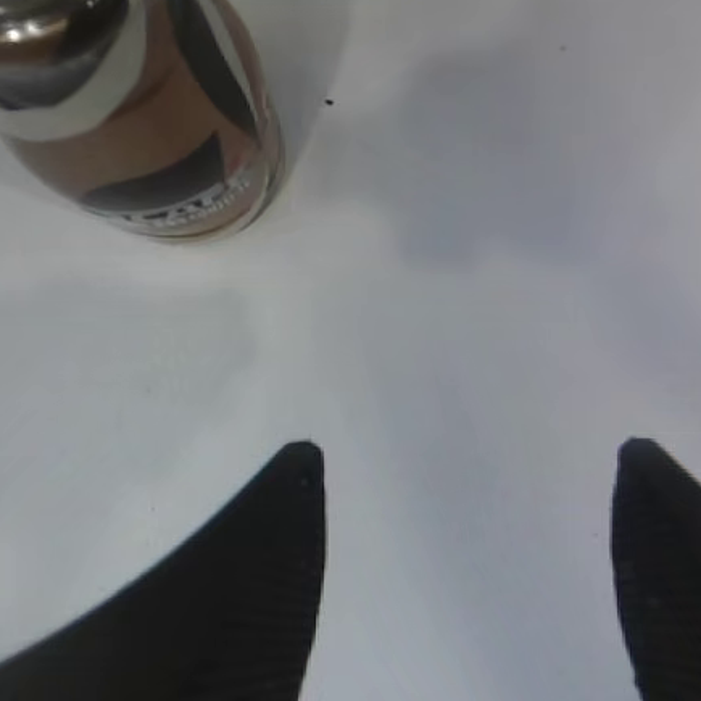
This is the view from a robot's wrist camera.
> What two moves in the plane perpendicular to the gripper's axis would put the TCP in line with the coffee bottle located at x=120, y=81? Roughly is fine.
Left by 58 mm, up by 57 mm.
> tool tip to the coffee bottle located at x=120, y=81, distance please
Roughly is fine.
89 mm.
